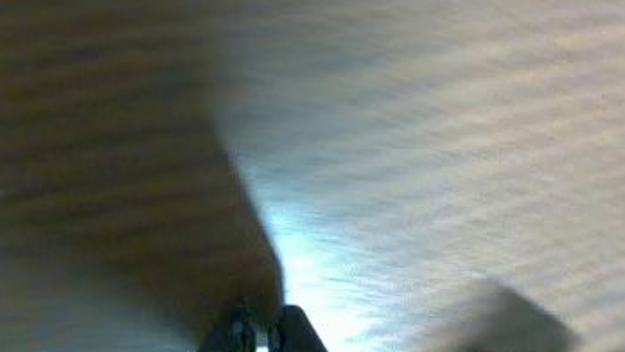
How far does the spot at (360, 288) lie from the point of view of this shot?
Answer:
About 4.2in.
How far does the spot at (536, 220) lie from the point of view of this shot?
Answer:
About 4.6in.
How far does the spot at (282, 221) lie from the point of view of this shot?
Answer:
About 3.7in.
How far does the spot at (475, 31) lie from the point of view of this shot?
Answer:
About 3.8in.
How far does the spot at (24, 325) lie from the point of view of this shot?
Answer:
About 3.3in.
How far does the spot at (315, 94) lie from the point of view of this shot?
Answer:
About 3.5in.
